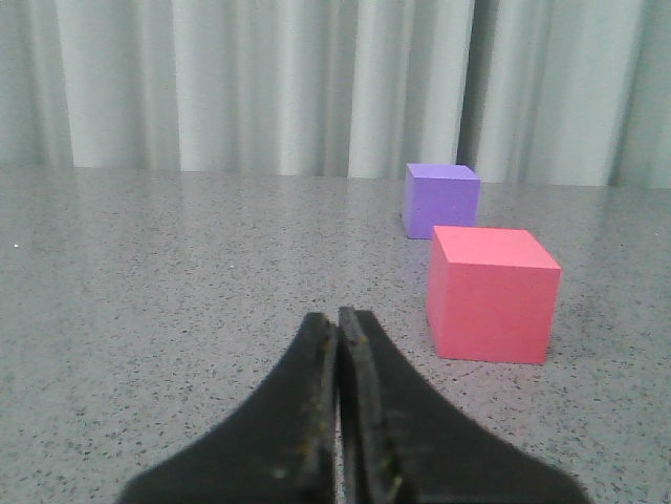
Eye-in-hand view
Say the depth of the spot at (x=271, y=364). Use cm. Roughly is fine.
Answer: Approximately 29 centimetres
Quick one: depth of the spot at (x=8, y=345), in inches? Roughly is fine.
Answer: Approximately 12 inches
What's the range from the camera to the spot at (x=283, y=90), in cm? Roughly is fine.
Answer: Approximately 67 centimetres
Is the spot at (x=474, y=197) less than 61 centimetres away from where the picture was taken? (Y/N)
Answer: Y
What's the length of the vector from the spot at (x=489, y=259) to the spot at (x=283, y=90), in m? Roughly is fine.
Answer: Approximately 0.46 metres
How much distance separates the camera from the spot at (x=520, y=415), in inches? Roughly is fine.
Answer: Approximately 10 inches
